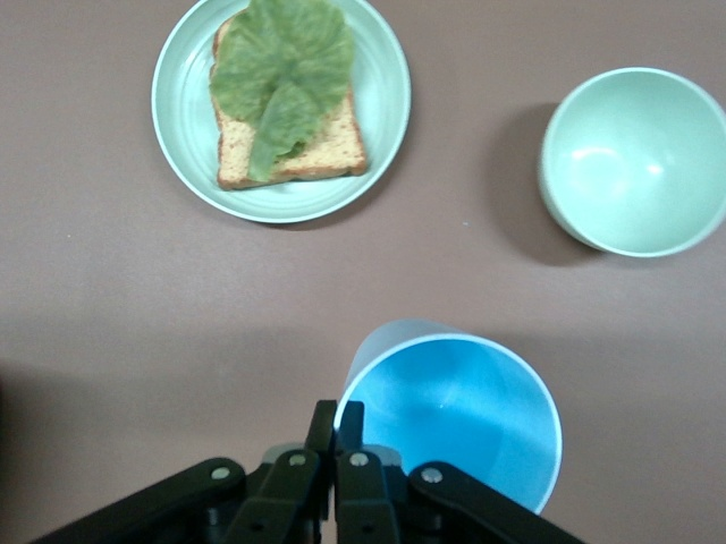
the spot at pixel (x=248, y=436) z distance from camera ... 0.348 meters
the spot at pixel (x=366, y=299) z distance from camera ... 0.353 meters
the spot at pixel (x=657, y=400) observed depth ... 0.348 meters
